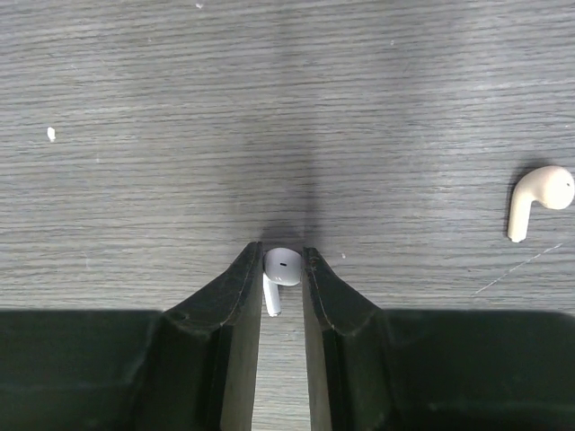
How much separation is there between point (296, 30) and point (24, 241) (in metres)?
0.156

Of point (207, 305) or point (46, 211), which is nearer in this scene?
point (207, 305)

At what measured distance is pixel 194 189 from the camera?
14.8cm

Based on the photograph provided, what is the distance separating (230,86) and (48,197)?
9.8 centimetres

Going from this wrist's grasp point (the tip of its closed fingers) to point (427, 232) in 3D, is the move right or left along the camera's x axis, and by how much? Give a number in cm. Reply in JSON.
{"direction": "right", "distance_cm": 5.9}

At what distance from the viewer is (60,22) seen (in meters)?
0.131

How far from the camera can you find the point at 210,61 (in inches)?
5.14

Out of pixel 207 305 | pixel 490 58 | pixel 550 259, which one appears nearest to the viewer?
pixel 207 305

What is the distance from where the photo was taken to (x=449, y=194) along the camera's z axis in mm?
138

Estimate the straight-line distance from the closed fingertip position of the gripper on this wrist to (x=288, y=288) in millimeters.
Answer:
18

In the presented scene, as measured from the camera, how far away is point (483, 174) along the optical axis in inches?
5.27

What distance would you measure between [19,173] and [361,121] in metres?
0.149

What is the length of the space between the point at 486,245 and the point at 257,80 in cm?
11.3

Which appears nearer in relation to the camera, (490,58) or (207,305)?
(207,305)

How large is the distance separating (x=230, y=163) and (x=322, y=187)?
3.8cm

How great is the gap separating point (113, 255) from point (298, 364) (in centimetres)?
10.3

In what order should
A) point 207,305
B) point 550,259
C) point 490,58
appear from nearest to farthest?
1. point 207,305
2. point 490,58
3. point 550,259

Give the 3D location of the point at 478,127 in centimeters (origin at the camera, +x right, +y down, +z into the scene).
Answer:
(7.0, -3.2, 12.8)

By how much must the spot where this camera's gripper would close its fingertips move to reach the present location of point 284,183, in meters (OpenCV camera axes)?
(0.001, -0.031, -0.006)

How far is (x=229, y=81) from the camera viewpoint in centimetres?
13.2

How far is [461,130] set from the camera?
13.0 cm

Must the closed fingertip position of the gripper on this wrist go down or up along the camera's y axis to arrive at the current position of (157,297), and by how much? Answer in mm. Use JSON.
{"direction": "down", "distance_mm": 22}

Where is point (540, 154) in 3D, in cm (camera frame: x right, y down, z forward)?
(9.4, -2.2, 12.9)

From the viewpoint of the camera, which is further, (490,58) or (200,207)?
(200,207)

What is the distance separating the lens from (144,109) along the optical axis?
5.47 inches

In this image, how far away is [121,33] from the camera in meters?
0.130

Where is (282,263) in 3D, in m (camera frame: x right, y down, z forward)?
(-0.003, 0.020, 0.143)
